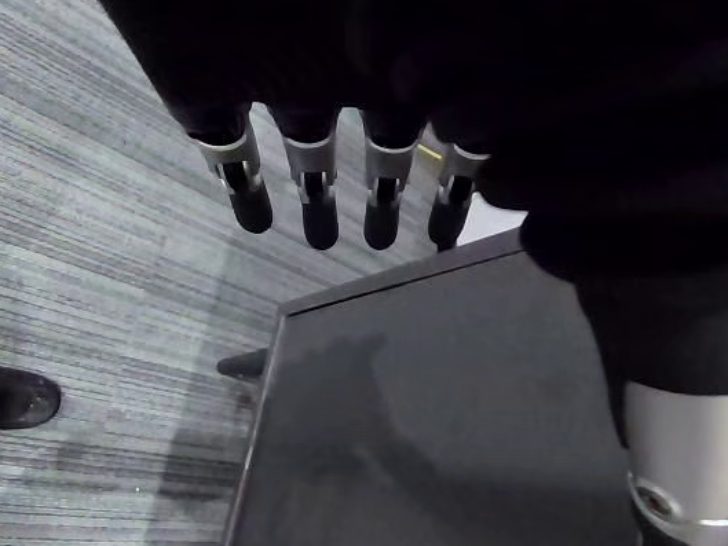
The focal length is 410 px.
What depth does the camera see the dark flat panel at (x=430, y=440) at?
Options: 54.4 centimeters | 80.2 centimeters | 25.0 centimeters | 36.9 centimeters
25.0 centimeters
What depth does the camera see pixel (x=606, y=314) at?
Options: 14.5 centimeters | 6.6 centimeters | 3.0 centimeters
6.6 centimeters
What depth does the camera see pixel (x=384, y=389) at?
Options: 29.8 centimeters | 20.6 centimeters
29.8 centimeters
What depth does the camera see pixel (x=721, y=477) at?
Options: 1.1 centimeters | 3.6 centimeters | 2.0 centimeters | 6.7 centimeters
6.7 centimeters
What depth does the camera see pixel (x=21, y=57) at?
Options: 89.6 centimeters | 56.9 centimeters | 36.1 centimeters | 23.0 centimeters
56.9 centimeters
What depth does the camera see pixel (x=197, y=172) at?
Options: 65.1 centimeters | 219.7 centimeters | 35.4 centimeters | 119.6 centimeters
65.1 centimeters
